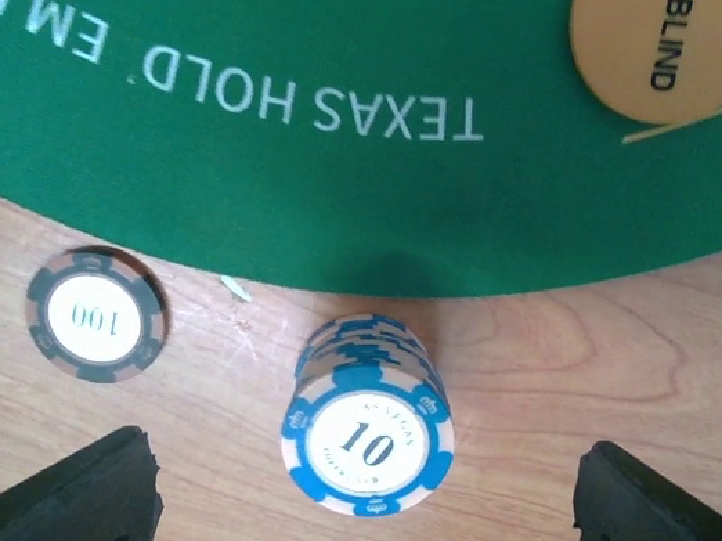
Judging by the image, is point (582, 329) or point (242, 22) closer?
point (242, 22)

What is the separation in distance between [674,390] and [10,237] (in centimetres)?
19.6

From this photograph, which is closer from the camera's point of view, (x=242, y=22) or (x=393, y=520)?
(x=242, y=22)

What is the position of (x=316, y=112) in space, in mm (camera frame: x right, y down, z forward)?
(-11, -40, 137)

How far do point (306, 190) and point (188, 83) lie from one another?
1.55 inches

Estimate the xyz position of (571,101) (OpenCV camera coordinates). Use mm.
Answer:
(53, -42, 135)

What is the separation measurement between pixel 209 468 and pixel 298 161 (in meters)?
0.100

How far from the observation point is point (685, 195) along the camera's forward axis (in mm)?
141

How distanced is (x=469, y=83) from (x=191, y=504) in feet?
0.497

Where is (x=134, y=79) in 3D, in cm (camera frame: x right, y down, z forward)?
(-5.7, -4.8, 13.6)

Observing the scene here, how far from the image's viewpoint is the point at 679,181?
140mm

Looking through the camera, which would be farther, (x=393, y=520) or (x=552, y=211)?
(x=393, y=520)

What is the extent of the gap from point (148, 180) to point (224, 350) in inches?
2.05

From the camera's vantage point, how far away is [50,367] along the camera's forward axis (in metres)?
0.161

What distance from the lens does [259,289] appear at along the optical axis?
0.502ft

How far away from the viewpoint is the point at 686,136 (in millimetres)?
137

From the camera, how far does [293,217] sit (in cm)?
14.5

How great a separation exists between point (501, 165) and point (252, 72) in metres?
0.067

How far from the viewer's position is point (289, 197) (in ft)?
0.470

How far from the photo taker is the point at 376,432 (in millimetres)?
121

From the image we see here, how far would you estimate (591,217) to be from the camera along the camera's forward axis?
14.3cm
